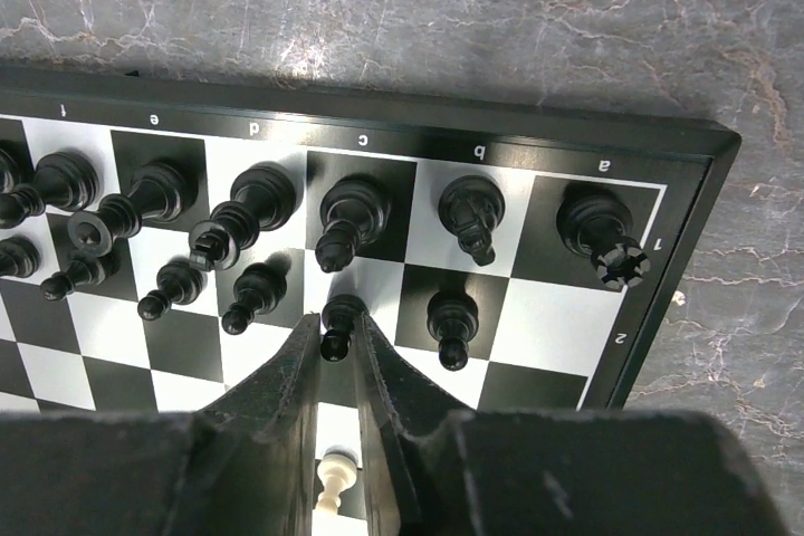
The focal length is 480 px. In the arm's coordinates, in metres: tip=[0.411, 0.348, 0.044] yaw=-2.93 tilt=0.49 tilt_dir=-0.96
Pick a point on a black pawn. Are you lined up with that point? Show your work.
Black pawn: pixel (342, 306)
Spot straight below the gripper: (336, 325)
Error right in the image ≈ 0.000 m
Error up in the image ≈ 0.003 m
Image right, in the arm's axes = (cos(yaw), sin(yaw)) = (cos(-2.93), sin(-2.93)) = (-0.978, -0.210)
Image up, in the arm's axes = (-sin(yaw), cos(yaw)) = (0.210, -0.978)
Move = error right × image right + error up × image up = 0.000 × (-0.978, -0.210) + 0.003 × (0.210, -0.978) = (0.001, -0.003) m
New position = tip + move = (0.411, 0.348) + (0.001, -0.003) = (0.412, 0.345) m
Length of the move = √(0.001² + (-0.003)²) = 0.003 m
Lined up (within 0.02 m)? 0.003 < 0.02, so yes
